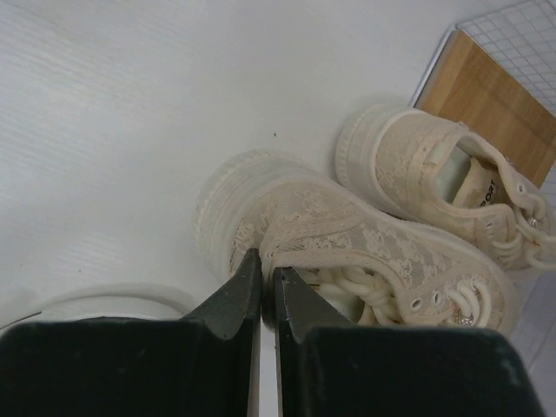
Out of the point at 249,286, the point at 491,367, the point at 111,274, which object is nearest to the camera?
the point at 491,367

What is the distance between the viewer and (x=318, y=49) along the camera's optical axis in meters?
0.27

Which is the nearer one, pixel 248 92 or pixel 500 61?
pixel 248 92

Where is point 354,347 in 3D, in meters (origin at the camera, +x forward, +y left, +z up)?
(0.033, -0.007, -0.013)

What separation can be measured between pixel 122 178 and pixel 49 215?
54 millimetres

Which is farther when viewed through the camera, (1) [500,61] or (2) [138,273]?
(1) [500,61]

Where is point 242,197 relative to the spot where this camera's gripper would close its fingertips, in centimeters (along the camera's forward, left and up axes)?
(0.4, 1.2, 2.6)

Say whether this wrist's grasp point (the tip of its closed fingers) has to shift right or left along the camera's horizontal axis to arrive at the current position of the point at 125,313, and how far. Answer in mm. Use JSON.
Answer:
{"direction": "left", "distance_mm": 102}

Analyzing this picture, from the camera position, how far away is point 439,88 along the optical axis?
11.60 inches

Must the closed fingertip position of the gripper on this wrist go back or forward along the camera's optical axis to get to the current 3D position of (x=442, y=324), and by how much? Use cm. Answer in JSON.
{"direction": "forward", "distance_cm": 3.4}

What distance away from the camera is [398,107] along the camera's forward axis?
246mm

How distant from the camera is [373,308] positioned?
0.16 metres

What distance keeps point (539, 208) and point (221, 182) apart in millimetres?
251

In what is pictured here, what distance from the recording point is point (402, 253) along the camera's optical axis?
163 mm

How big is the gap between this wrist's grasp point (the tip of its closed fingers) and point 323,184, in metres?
0.04

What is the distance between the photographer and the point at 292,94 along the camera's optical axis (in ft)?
0.88

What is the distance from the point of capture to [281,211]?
0.449 ft

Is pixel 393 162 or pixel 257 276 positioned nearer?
pixel 257 276

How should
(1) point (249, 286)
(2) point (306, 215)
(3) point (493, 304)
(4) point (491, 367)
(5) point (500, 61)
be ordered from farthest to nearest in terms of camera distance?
(5) point (500, 61), (3) point (493, 304), (2) point (306, 215), (1) point (249, 286), (4) point (491, 367)

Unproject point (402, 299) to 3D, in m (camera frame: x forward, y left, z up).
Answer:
(0.160, -0.059, -0.041)

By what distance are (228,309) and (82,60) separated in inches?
8.50

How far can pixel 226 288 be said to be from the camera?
0.318 ft

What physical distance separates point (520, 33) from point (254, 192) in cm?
34.4

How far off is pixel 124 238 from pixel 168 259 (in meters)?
0.04

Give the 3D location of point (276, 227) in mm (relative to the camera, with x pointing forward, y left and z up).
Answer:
(132, 1, -6)

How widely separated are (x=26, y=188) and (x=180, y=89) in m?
0.12

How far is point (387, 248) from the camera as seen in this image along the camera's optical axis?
0.16 m
